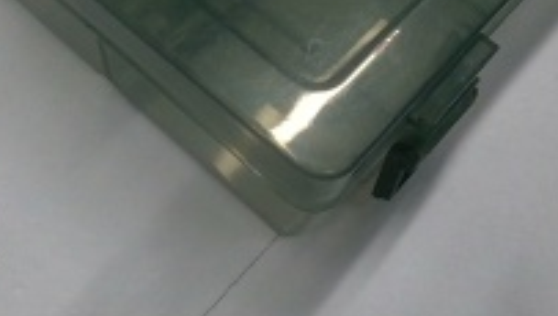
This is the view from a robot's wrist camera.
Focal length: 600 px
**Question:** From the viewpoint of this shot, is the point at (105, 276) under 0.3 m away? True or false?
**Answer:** True

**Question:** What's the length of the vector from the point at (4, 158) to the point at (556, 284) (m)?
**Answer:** 0.14

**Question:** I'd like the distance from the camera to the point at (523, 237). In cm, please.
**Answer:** 16

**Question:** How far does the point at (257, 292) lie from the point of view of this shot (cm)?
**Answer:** 14

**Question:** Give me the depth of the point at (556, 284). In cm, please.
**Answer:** 15

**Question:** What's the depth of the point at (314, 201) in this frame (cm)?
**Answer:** 11

